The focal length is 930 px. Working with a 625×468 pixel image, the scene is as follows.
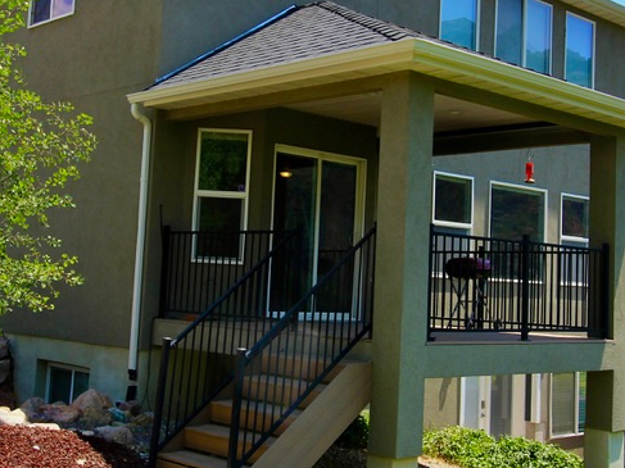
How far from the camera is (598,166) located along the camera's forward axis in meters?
10.6

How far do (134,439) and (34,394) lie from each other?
3.43 m

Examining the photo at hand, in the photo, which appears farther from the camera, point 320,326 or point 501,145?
point 501,145

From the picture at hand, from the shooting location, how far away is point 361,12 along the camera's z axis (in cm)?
1314

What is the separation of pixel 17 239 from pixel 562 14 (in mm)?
11038

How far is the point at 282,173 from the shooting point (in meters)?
11.2

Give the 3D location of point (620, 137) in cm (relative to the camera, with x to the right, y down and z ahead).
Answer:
(353, -110, 1060)

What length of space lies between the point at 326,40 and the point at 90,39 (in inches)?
158

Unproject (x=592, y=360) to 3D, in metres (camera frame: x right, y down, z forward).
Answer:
(3.11, 1.41, 10.40)

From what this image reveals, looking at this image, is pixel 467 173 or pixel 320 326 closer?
pixel 320 326

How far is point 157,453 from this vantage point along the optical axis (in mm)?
8303

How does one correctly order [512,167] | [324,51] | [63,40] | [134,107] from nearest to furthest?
[324,51] < [134,107] < [63,40] < [512,167]

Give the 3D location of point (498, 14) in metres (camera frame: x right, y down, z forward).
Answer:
(3.10, -3.65, 15.32)

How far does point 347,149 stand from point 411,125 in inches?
154

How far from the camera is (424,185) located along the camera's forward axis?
8094 millimetres

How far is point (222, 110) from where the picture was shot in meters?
9.99

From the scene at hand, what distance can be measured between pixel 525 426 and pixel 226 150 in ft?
26.1

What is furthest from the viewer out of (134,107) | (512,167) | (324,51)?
(512,167)

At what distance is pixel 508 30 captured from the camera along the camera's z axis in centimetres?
1549

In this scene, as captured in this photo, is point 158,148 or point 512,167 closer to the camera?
point 158,148

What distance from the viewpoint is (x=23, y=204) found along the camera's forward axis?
9.17 m

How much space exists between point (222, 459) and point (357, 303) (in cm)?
453

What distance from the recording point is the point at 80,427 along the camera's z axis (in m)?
9.61
